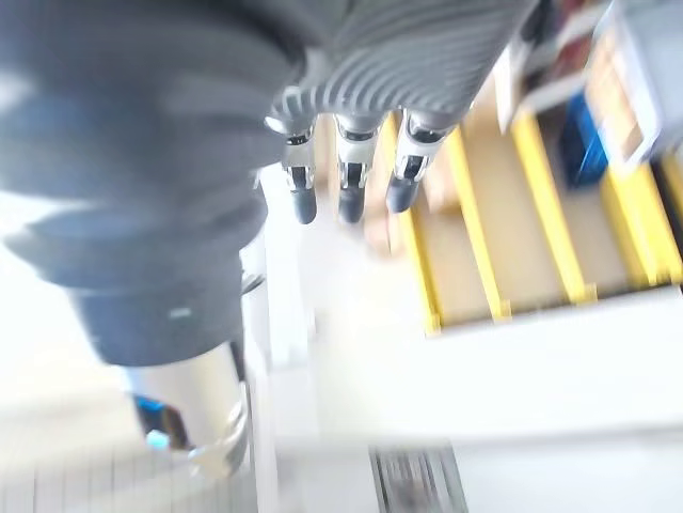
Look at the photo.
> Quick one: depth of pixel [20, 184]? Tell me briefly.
Looks like 1.7 inches.
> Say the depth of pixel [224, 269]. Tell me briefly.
It's roughly 2.7 inches from the lens.
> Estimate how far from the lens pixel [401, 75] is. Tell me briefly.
Maybe 2.5 inches.
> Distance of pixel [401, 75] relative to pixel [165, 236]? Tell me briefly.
That's roughly 2.1 inches.
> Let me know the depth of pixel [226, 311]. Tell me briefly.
Pixel [226, 311] sits about 3.0 inches away.
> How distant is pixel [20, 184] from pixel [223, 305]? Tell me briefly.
About 1.6 inches.
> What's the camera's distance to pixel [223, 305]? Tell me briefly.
3.0 inches from the camera.
